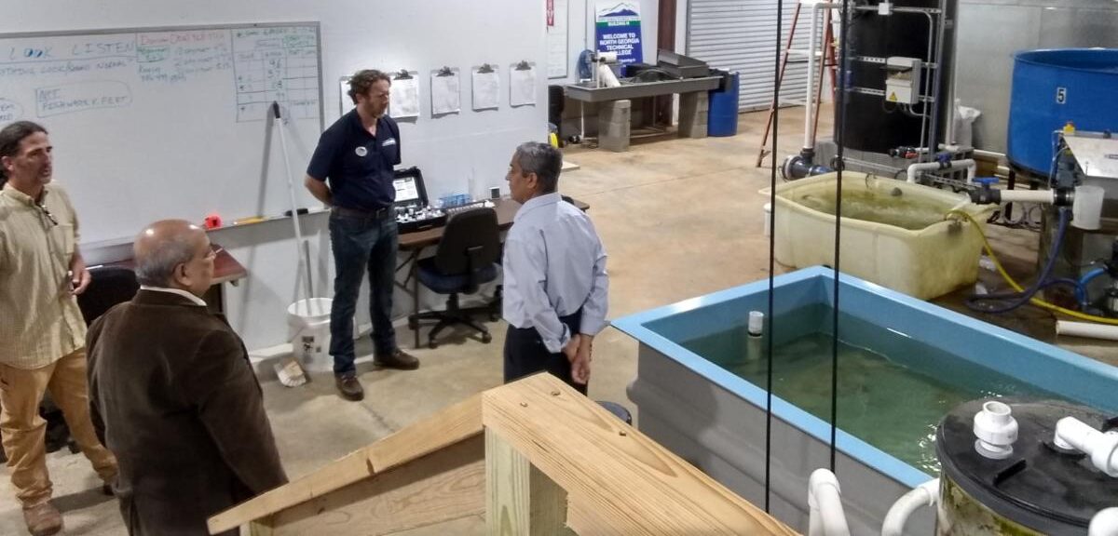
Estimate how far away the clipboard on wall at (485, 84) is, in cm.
611.7
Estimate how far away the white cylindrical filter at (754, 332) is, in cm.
487.1
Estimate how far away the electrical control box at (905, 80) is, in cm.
761.3
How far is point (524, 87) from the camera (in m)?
6.29
